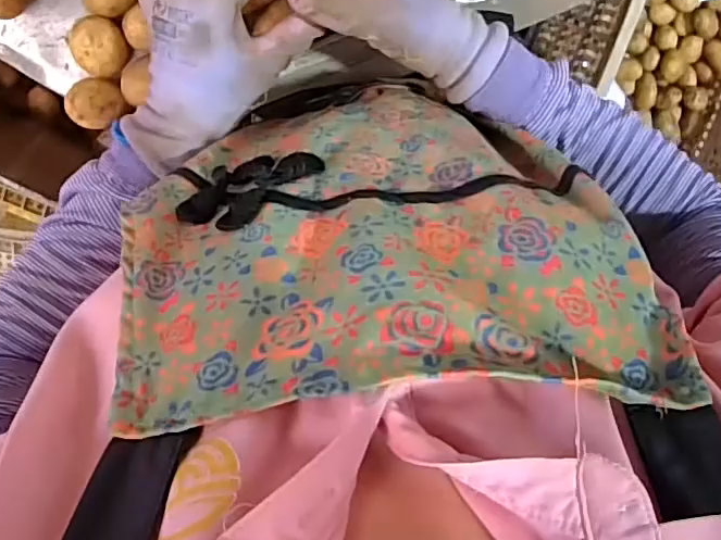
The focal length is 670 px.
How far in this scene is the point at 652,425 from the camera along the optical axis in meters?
0.215

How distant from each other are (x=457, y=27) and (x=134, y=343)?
25.1cm

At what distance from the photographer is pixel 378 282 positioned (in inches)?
9.89

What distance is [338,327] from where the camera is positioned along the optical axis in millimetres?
241

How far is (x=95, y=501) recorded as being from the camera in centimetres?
21.2

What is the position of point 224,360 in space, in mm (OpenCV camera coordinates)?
(-49, 34, 243)

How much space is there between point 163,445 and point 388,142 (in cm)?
19.8

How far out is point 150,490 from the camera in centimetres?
21.5

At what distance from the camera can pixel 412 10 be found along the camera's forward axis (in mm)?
351

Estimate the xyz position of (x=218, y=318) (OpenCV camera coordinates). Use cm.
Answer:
(-5.5, 2.0, 26.1)

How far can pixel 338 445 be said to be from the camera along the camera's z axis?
20.1 cm

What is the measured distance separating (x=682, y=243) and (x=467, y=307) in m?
0.191

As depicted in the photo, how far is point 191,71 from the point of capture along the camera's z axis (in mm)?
355

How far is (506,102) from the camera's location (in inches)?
15.28

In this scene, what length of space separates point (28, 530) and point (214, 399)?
8.5 centimetres

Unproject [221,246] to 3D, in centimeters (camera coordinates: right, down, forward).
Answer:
(-6.1, -1.0, 29.2)

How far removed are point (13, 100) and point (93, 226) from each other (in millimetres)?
653

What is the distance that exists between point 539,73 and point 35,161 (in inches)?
26.27
